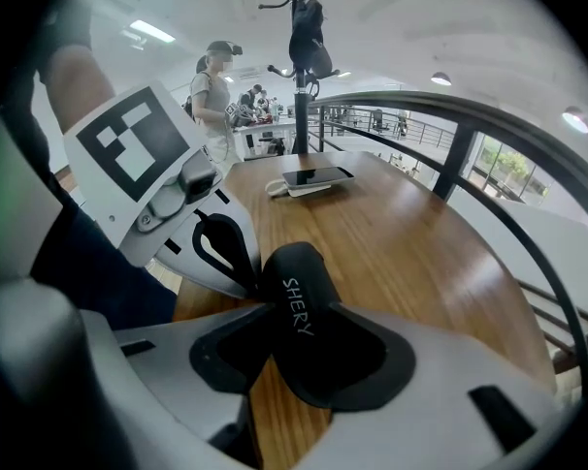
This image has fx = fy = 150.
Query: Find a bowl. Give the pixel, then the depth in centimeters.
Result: Not in this picture
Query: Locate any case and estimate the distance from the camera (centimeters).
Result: (311, 333), 9.8 cm
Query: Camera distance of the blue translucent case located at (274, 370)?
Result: Not visible
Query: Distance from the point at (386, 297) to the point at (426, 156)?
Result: 59.5 cm
